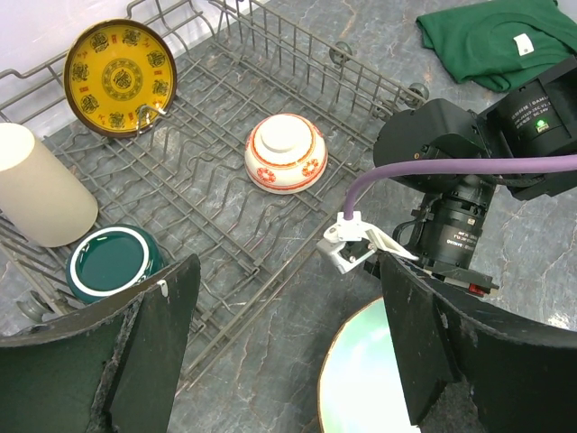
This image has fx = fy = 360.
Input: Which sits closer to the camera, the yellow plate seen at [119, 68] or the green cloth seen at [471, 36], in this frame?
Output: The yellow plate is the nearer one.
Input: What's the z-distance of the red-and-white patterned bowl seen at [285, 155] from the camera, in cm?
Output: I'd say 43.1 cm.
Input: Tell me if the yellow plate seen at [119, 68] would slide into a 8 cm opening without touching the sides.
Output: nope
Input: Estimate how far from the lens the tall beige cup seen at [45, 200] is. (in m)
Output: It's about 0.362 m away.
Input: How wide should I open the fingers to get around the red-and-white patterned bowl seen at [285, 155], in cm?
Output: Roughly 10.6 cm.
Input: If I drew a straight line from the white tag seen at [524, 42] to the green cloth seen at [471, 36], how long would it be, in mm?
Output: It's about 89 mm.
